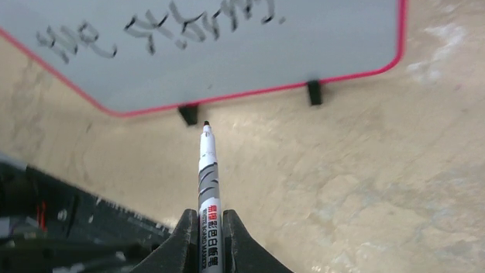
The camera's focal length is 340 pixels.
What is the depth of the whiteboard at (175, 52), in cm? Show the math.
True size: about 35.5 cm
Endpoints: (25, 52), (401, 52)
Apparent size = 401 - 25 = 376 px
Distance from the camera = focal length * true size / apparent size = 340 * 35.5 / 376 = 32.1 cm
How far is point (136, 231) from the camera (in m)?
0.47
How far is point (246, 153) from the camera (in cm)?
39.7
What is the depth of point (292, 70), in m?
0.33
